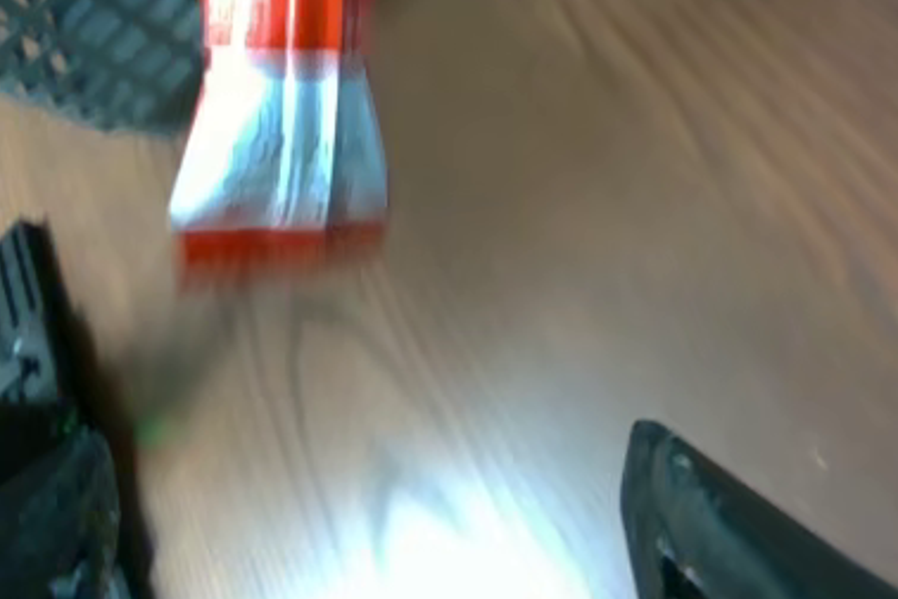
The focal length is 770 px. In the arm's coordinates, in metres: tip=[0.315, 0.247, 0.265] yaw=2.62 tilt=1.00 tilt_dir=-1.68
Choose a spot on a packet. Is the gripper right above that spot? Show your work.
Packet: pixel (279, 193)
Going straight down, the gripper lands at: (719, 558)
Offset right in the image ~ -0.008 m
Offset up in the image ~ 0.040 m
Image right, in the arm's axes = (cos(yaw), sin(yaw)) = (cos(2.62), sin(2.62)) = (-0.867, 0.498)
Image up, in the arm's axes = (-sin(yaw), cos(yaw)) = (-0.498, -0.867)
Move = offset right * image right + offset up * image up = -0.008 * (-0.867, 0.498) + 0.040 * (-0.498, -0.867) = (-0.013, -0.039) m
Target = tip + move = (0.315, 0.247) + (-0.013, -0.039) = (0.302, 0.208) m
Length of the move = sqrt((-0.013)**2 + (-0.039)**2) = 0.041 m
Lined up (within 0.02 m)? 0.041 >= 0.02, so no
